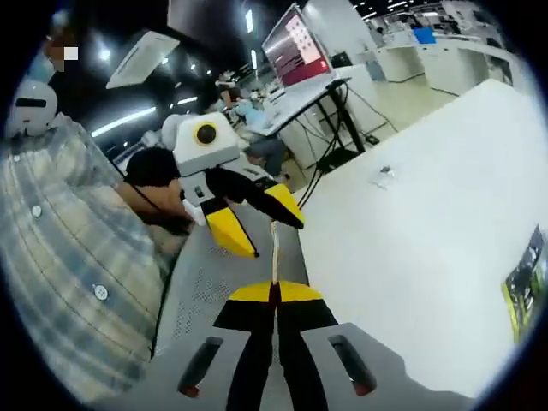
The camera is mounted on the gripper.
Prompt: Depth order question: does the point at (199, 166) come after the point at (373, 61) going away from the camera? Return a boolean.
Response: False

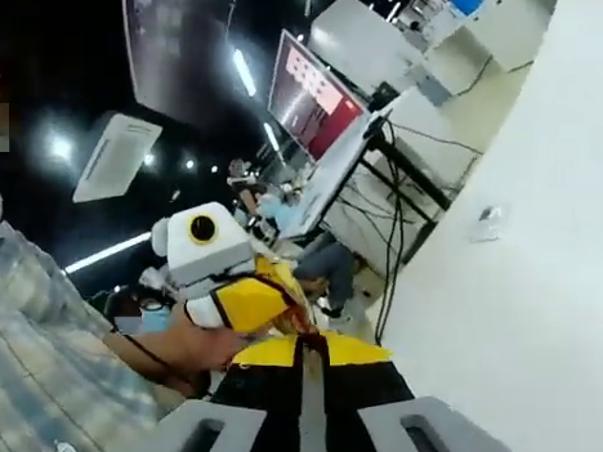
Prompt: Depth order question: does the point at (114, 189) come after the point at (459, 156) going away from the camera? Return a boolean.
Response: True

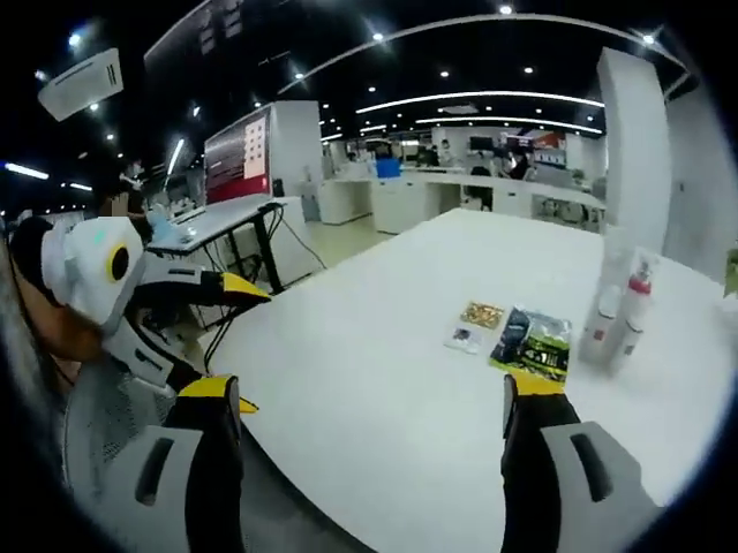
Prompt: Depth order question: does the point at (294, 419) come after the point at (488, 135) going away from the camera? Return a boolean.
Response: False

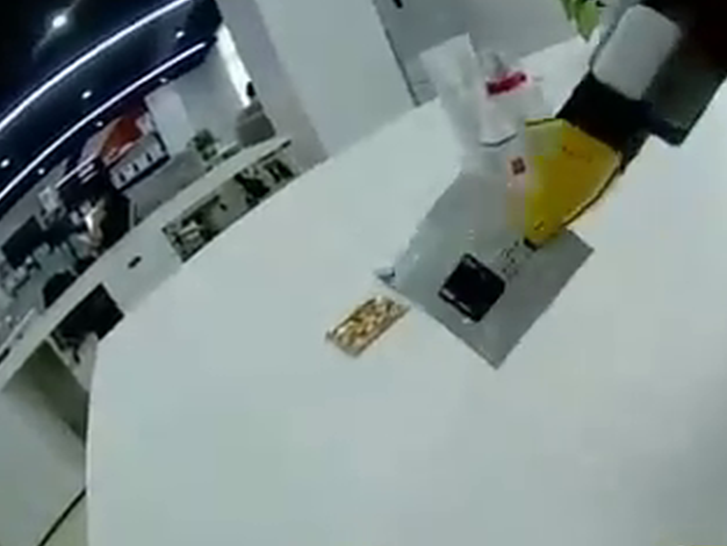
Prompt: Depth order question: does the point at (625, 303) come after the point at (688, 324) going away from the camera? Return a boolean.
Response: True

